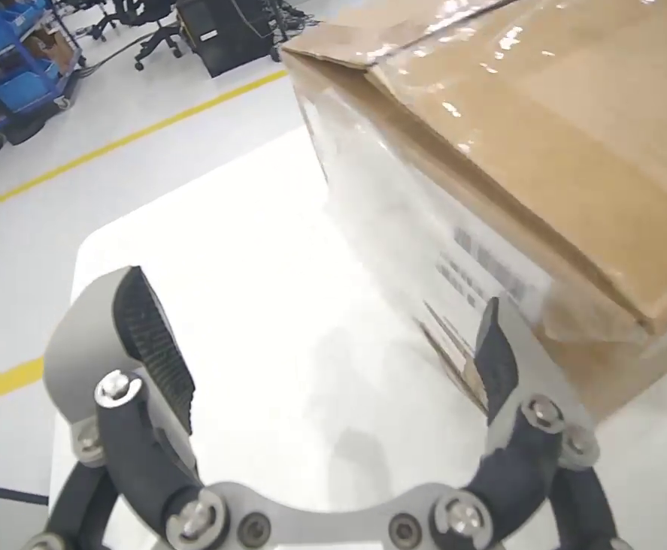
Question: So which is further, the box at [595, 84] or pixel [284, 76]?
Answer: Pixel [284, 76]

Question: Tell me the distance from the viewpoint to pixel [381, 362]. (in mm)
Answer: About 254 millimetres

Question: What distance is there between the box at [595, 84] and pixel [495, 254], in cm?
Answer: About 6.4 centimetres

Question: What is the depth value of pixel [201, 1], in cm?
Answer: About 211.8 centimetres

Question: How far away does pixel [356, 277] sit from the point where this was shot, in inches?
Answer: About 12.1 inches

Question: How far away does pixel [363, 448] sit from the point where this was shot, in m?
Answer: About 0.222 metres

